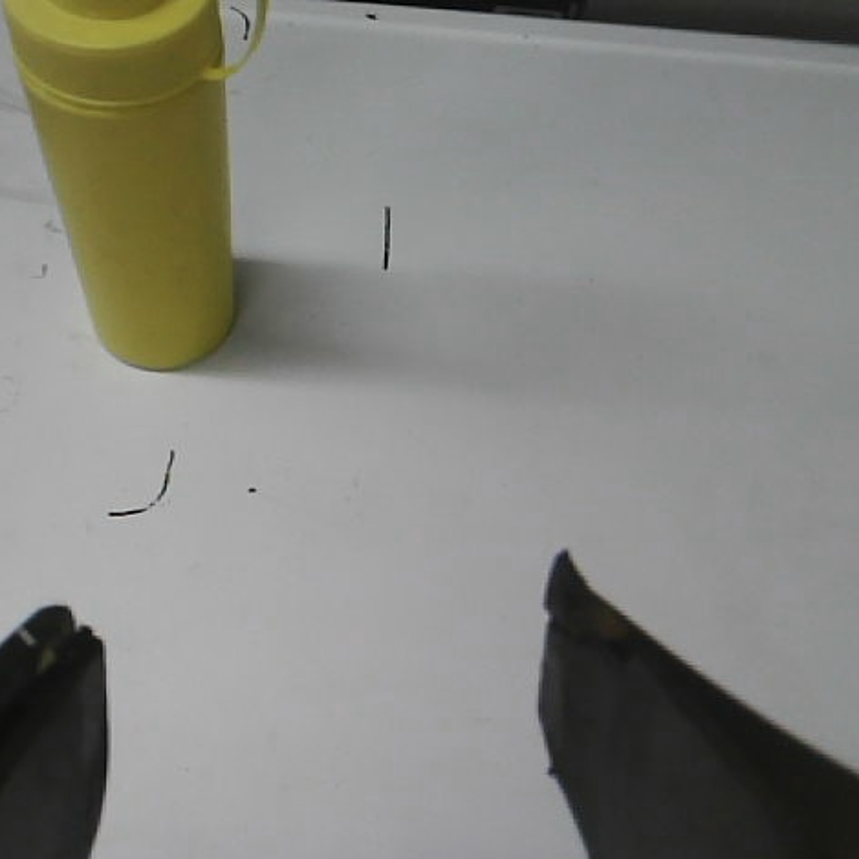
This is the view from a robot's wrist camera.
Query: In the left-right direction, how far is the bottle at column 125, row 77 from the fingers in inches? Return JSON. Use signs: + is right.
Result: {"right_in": -2.1}
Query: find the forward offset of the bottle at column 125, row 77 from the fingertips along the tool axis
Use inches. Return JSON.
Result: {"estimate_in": 6.7}
